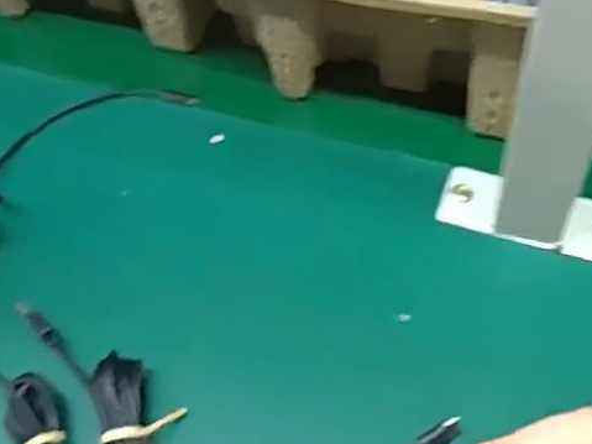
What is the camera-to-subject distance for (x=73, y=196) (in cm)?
45.7

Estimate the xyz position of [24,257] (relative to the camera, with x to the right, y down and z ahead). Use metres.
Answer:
(-0.150, 0.019, 0.442)

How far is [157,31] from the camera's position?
524 mm

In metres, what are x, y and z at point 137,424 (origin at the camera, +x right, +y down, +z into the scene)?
(-0.074, 0.094, 0.374)

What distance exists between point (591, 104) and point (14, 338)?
0.30 meters

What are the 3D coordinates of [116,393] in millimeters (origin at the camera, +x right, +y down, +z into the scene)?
(-83, 80, 374)

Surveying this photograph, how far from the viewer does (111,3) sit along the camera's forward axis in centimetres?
56.9

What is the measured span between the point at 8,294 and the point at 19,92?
0.527ft

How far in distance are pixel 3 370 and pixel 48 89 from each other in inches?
8.38

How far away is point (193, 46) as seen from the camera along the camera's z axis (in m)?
0.54

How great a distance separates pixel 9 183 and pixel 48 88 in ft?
0.31

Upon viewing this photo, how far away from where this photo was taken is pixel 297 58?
0.48m

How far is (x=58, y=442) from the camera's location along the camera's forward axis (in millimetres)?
377

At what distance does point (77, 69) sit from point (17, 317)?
0.21 m

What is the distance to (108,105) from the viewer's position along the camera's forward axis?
1.631 feet

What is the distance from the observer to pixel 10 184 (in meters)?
0.47

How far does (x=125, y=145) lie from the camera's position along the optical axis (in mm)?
474
